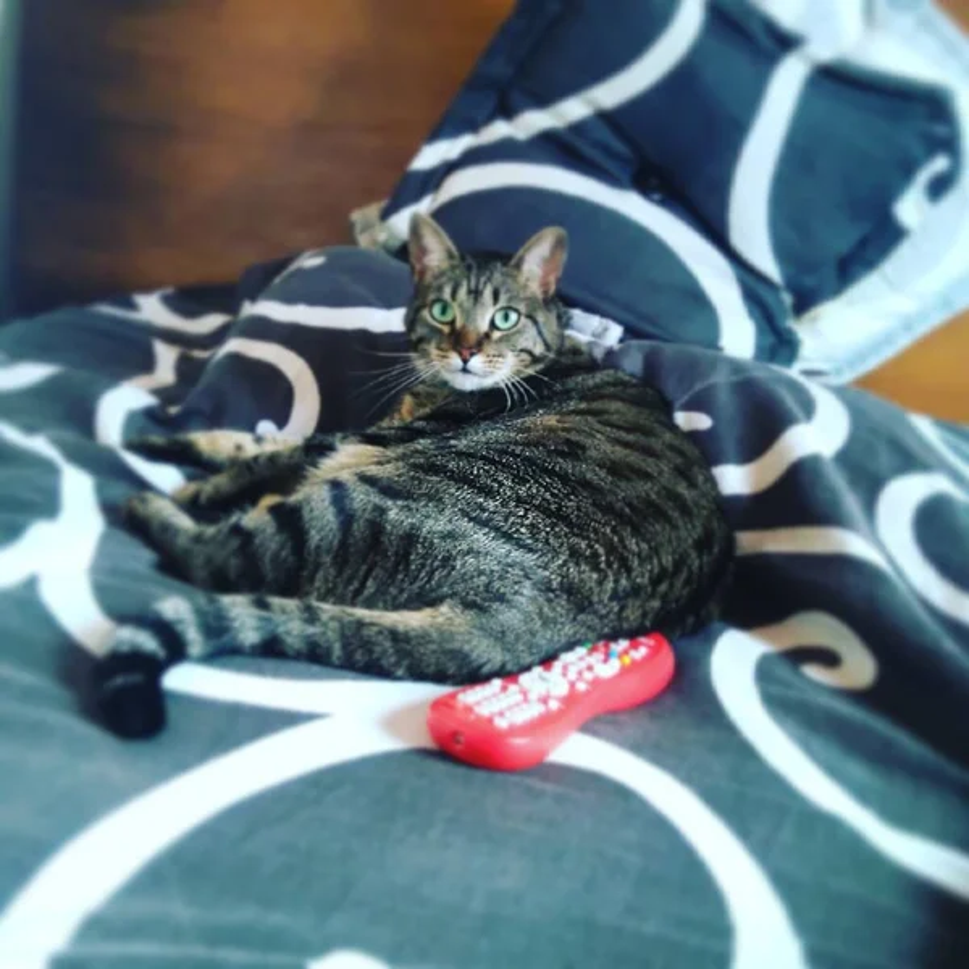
[request] Estimate the true distance between the tabby cat near <436, 506> and the red remote control near <548, 701>. Measure in mm. Format: JSON
[reply] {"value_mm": 187}
